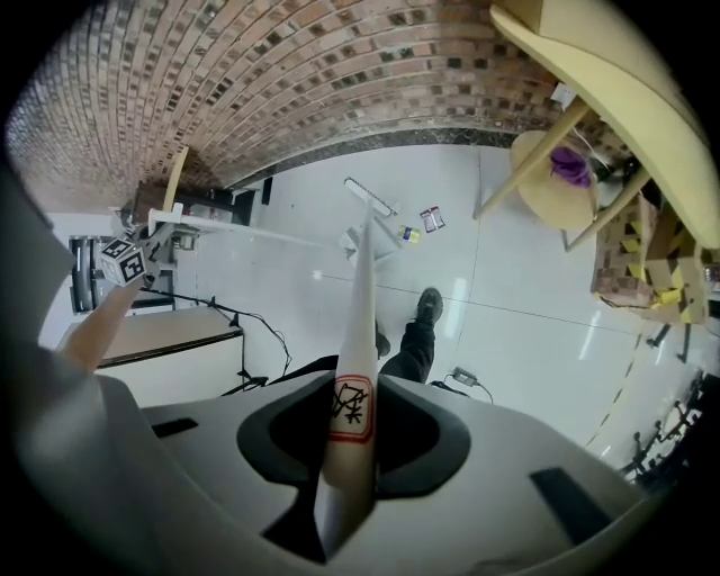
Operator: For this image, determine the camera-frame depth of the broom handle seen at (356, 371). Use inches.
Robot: That's 3.8 inches.
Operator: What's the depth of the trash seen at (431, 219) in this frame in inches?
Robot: Its depth is about 28.9 inches.
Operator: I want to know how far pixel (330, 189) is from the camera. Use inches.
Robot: It's roughly 38.9 inches from the lens.
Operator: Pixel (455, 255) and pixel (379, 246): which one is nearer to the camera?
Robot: Pixel (455, 255) is closer.
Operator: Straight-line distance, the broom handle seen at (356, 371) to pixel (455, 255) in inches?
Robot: roughly 30.8 inches
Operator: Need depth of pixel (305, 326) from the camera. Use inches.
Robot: 44.5 inches from the camera.
